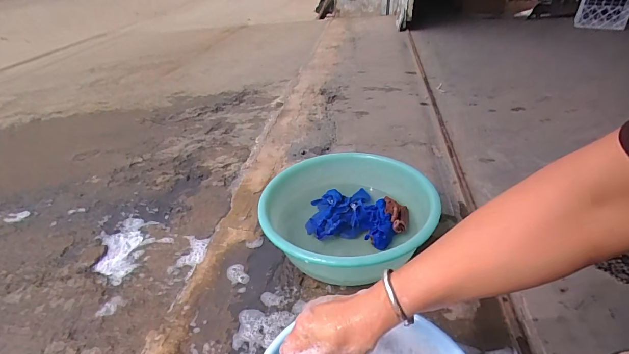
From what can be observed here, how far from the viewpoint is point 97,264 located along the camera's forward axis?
79.5 centimetres

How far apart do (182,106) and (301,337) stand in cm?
146.3

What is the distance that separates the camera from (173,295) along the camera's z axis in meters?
0.686

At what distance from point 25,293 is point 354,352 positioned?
765mm

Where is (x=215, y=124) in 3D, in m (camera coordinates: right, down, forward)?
(-0.394, -0.209, 1.398)

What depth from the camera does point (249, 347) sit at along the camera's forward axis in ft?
1.942

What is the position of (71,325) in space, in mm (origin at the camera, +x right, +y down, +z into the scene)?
(-459, 280, 661)

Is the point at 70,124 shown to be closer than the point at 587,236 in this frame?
No

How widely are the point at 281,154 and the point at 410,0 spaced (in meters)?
1.534

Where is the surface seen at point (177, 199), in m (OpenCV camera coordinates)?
(-0.382, 0.062, 0.975)

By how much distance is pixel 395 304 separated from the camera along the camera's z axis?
1.127 feet

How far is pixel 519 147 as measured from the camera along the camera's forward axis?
110.5 cm

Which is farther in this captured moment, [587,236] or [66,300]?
[66,300]

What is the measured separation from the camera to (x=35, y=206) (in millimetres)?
1037

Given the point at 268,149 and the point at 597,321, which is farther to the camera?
the point at 268,149

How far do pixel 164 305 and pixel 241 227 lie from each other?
0.770 ft

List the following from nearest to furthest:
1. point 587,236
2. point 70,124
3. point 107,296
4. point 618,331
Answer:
point 587,236 → point 618,331 → point 107,296 → point 70,124

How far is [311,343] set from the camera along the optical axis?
35.3 cm

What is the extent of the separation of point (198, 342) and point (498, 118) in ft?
3.875

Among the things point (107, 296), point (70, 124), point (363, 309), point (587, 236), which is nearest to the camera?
point (587, 236)

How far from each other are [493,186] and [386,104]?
594 millimetres

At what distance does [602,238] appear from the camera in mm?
265

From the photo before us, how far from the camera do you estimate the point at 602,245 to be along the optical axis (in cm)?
26.7
